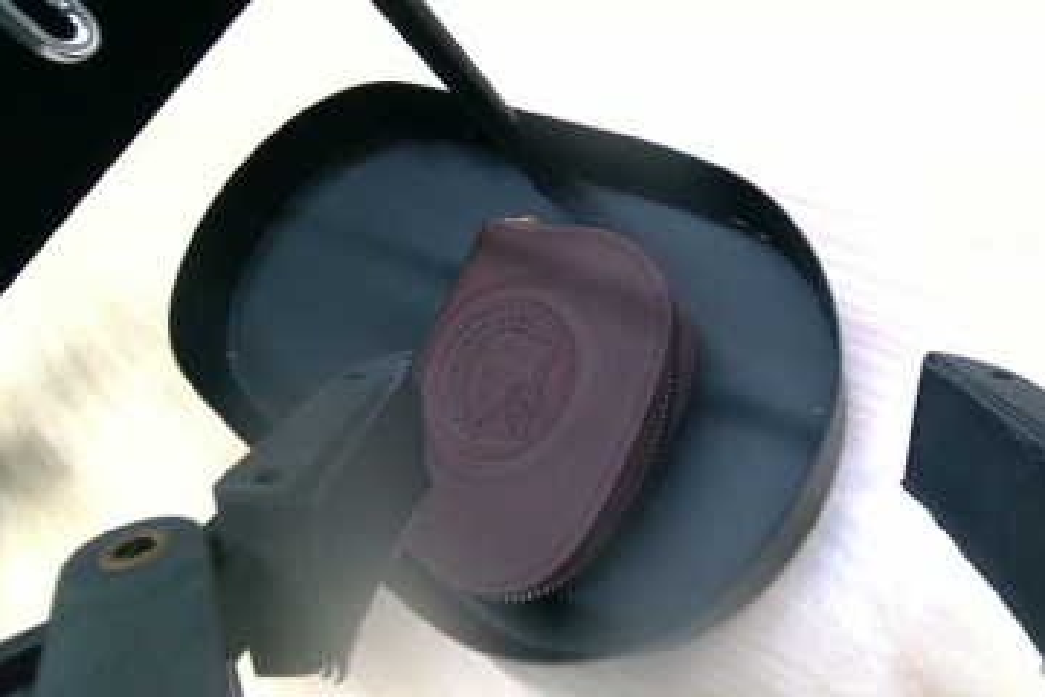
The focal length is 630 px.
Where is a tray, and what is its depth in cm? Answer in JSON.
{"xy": [285, 175], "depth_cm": 30.9}
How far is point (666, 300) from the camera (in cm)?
16.7
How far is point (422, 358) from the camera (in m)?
0.196
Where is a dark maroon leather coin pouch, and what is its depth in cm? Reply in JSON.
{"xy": [547, 393], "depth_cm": 17.3}
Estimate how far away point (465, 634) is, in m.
0.183
